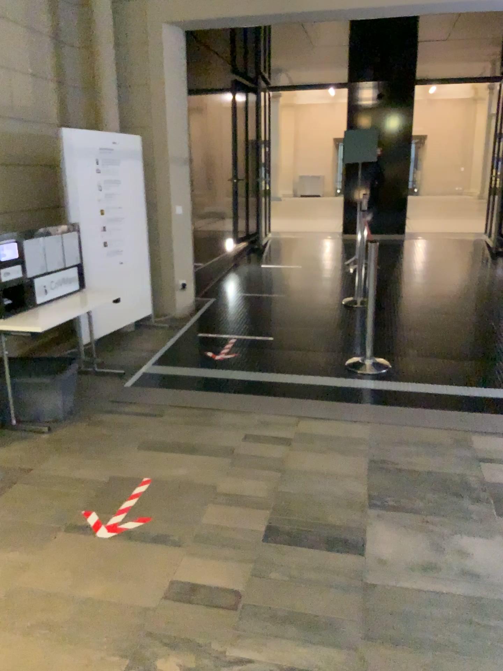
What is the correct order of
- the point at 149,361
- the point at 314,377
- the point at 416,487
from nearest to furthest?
the point at 416,487
the point at 314,377
the point at 149,361

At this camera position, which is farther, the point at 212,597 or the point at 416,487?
the point at 416,487

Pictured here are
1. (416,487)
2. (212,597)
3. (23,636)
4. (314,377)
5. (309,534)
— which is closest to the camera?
(23,636)

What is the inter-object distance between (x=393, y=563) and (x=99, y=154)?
3901 millimetres

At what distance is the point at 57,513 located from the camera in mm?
2676

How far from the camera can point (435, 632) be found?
198cm

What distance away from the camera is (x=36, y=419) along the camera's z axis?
3648 millimetres

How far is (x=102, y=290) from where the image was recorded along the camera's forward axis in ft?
14.8

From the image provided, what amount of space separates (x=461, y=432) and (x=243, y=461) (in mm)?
1373

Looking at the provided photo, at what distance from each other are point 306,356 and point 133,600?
3005 mm

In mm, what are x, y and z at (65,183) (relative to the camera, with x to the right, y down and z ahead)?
(-1488, -1163, 4516)

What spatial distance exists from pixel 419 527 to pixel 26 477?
2.03 m

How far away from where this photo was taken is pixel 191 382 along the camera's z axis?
429 cm

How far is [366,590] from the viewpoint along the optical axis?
2.18 m

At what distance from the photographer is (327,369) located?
458 centimetres

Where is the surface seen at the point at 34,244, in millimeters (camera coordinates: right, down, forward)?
(-1464, -571, 3799)

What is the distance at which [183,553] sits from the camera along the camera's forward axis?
2.39 m

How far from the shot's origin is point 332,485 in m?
2.91

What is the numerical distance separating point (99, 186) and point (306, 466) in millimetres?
3031

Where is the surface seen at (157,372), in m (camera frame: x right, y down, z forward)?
(-0.75, 0.35, 4.49)

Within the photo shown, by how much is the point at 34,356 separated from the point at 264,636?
8.63ft

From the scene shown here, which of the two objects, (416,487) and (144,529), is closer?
(144,529)

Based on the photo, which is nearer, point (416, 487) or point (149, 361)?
point (416, 487)
